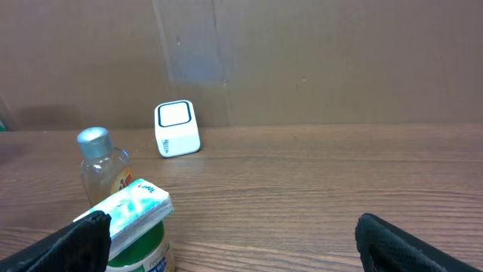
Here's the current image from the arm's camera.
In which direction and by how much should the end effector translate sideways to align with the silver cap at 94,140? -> Left by 15 cm
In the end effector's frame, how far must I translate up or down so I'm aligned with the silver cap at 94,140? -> Down by 4 cm
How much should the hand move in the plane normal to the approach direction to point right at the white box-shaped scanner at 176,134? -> Left by 13 cm, down by 14 cm
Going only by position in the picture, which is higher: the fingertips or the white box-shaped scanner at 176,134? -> The white box-shaped scanner at 176,134
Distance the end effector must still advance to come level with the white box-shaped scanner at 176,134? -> 40 cm
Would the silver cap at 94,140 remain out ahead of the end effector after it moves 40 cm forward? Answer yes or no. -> No
